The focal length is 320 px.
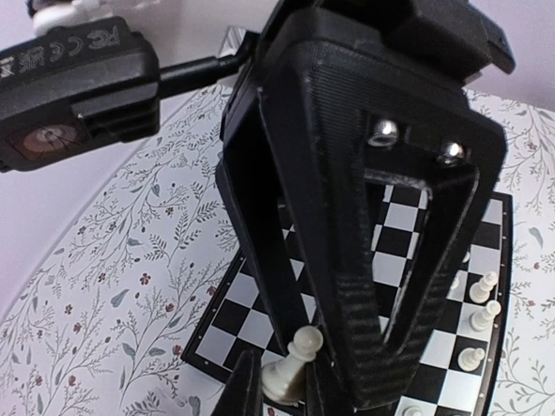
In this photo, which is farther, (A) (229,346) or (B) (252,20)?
(A) (229,346)

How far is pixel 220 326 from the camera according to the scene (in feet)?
0.978

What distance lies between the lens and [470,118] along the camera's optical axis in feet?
0.204

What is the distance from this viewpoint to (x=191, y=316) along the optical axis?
1.085 feet

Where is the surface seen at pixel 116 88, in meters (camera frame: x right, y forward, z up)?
(-0.035, 0.061, 0.026)

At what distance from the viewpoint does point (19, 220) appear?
16.85 inches

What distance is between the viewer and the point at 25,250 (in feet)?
1.472

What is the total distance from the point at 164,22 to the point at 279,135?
0.160 ft

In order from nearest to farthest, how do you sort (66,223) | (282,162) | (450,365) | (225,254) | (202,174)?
(282,162) → (450,365) → (225,254) → (202,174) → (66,223)

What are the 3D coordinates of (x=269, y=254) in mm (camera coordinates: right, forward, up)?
(-2, 105, -15)

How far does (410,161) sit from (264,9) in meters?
0.055

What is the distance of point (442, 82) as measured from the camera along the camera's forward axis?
62 mm

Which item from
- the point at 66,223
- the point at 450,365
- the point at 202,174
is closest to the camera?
the point at 450,365

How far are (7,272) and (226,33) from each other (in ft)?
1.965

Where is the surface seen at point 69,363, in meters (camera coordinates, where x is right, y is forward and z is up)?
(-0.271, 0.323, -0.204)

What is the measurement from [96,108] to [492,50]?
98 mm

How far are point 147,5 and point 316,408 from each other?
0.106 metres

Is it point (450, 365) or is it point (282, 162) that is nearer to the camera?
point (282, 162)

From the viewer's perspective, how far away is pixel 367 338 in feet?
0.204

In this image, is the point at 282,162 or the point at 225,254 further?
the point at 225,254

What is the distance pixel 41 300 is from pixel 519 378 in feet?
2.039

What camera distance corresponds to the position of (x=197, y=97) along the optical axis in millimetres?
632

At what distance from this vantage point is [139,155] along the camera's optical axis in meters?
0.555
